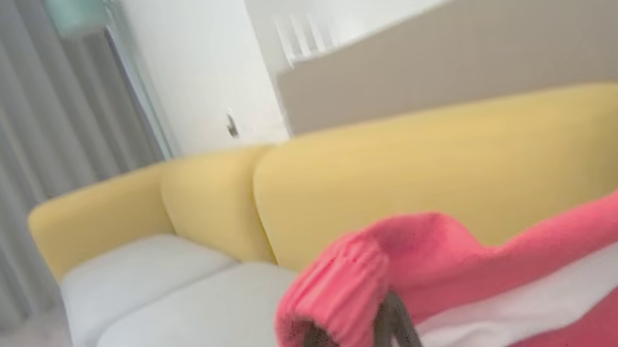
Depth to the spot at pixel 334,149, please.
The estimated depth of the spot at pixel 334,149 from the camera is 1.17 m.
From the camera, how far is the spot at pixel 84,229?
From the viewpoint of this photo, the spot at pixel 84,229 is 2.52 m away.
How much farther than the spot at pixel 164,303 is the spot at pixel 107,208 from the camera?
From the viewpoint, the spot at pixel 107,208 is farther than the spot at pixel 164,303 by approximately 1.20 m.
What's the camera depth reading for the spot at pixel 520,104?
The range from the camera to the spot at pixel 520,104 is 0.78 m.
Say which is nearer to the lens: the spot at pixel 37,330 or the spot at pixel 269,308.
Between the spot at pixel 269,308 and the spot at pixel 37,330, the nearer to the camera turns out to be the spot at pixel 269,308.
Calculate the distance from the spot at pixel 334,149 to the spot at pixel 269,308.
A straight line from the spot at pixel 334,149 to the spot at pixel 269,308 would be 0.41 m long.
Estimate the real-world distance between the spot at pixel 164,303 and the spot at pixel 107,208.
The spot at pixel 164,303 and the spot at pixel 107,208 are 1.36 m apart.
